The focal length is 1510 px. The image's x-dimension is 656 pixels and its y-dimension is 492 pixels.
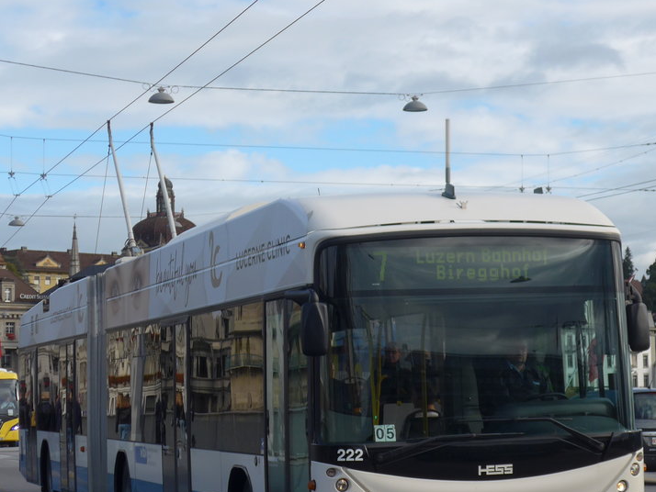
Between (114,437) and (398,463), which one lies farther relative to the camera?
(114,437)

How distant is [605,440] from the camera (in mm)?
10401

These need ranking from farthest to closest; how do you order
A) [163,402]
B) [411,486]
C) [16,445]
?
[16,445]
[163,402]
[411,486]

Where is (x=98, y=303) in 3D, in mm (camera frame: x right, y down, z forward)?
(-2759, 694, 18383)

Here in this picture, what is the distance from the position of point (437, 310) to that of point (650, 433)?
47.7 ft

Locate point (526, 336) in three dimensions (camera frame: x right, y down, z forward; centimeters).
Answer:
(136, 62, 1027)

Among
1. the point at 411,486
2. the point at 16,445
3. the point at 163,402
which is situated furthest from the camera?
the point at 16,445

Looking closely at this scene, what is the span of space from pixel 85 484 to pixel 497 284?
395 inches

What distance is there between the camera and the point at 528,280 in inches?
412

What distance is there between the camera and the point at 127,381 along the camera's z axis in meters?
16.5

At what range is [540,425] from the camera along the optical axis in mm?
10256

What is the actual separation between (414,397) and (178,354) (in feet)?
15.0

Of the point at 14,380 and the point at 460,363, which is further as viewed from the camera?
the point at 14,380

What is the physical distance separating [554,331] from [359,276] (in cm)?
139

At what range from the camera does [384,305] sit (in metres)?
10.2

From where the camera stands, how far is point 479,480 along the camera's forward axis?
10073 millimetres

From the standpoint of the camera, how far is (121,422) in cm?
1682

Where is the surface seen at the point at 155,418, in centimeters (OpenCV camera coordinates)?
(-171, 171, 1510)

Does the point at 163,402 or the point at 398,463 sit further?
the point at 163,402

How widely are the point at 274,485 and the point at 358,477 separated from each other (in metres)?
1.32

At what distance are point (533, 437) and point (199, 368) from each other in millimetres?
4115

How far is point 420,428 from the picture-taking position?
10078 mm

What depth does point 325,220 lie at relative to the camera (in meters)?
10.6
